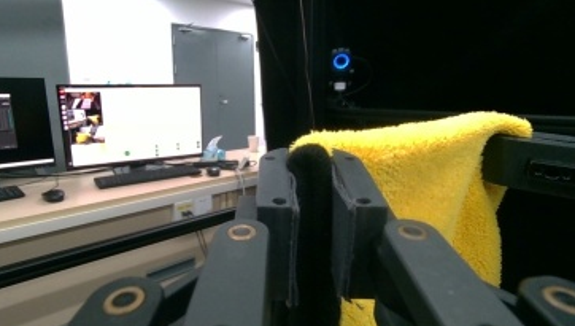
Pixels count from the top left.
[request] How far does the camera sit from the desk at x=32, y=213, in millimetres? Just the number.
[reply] 1064
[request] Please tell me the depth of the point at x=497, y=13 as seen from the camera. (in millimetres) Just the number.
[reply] 946
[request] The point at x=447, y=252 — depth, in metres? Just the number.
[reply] 0.065
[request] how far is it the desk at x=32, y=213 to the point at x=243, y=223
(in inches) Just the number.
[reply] 50.7
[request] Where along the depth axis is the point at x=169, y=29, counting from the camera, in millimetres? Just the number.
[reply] 4364
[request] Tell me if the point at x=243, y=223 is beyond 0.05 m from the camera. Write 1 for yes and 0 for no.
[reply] 1
